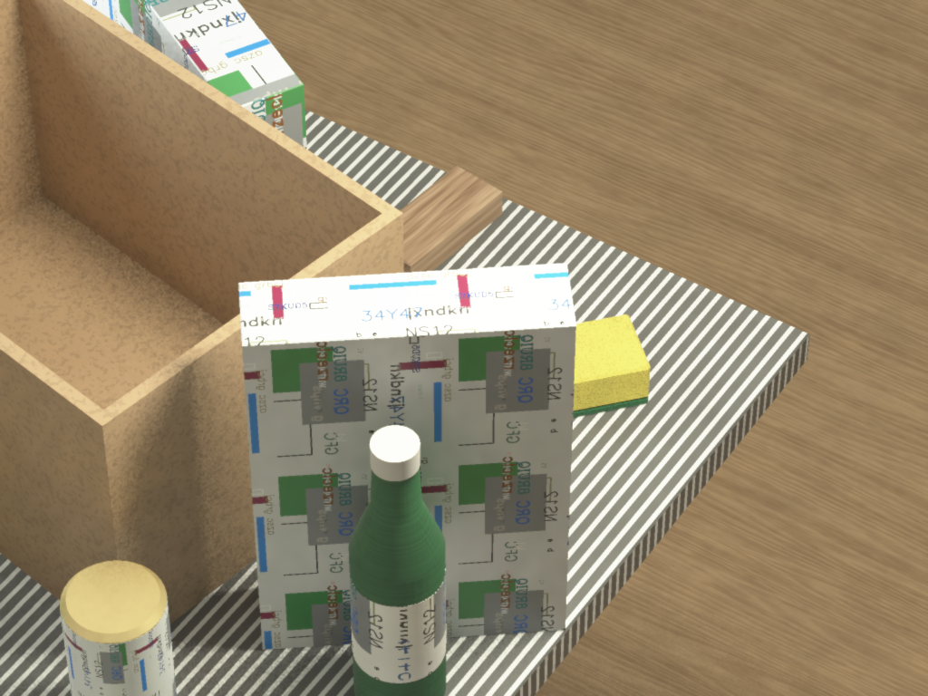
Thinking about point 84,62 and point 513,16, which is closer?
point 84,62

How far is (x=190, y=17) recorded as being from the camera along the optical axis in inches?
89.99

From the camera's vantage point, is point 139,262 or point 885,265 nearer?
point 139,262

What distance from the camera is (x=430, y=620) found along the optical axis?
2.048 meters

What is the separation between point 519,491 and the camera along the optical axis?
2060mm

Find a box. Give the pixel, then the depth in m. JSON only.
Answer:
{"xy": [464, 411], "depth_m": 2.004}

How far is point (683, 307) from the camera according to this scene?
237.3 centimetres

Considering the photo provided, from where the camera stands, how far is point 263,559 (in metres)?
2.086

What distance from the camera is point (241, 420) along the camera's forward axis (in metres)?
2.104

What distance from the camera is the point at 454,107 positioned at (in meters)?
3.825

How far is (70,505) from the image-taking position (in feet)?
6.844

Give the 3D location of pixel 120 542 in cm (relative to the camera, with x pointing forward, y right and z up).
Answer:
(207.1, -21.7, -12.2)

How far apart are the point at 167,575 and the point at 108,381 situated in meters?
0.230

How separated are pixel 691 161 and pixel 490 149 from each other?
0.754 ft

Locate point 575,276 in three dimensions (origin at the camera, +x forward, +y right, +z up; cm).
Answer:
(239.5, 8.2, 5.2)

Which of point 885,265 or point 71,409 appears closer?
point 71,409

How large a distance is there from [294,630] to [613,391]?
11.89 inches

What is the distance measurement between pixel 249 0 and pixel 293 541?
6.453 ft

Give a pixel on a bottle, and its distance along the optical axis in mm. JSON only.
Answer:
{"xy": [397, 578], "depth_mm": 2009}
